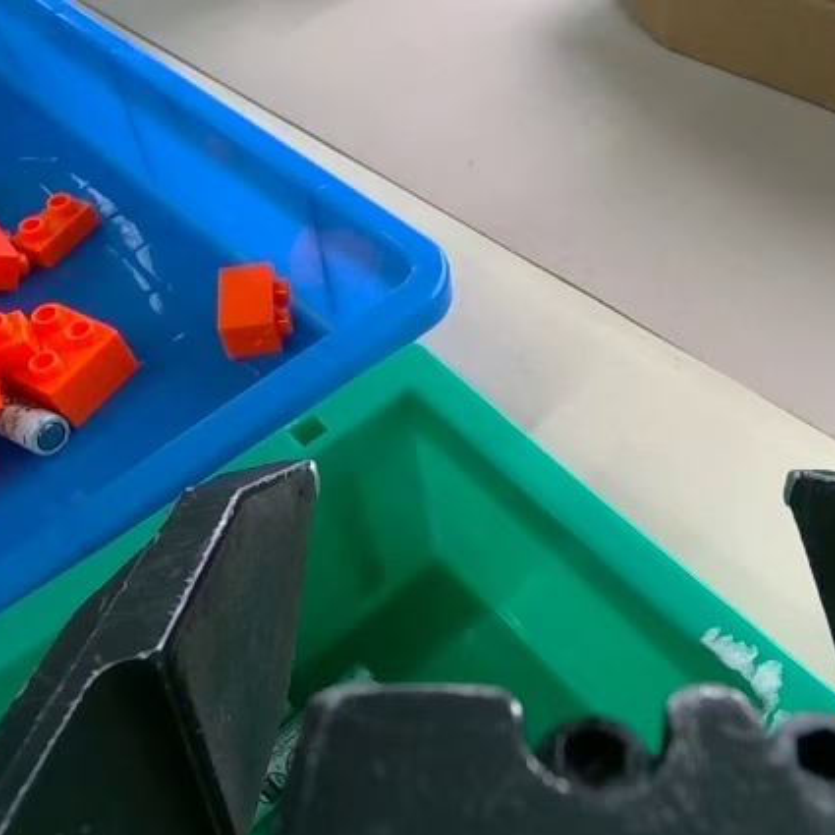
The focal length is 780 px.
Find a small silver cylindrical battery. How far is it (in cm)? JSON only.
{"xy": [24, 423], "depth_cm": 24.0}
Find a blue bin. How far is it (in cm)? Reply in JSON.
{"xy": [14, 97], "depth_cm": 36.8}
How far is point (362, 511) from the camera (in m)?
0.19
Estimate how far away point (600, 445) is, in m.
0.24
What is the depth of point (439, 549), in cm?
21.9
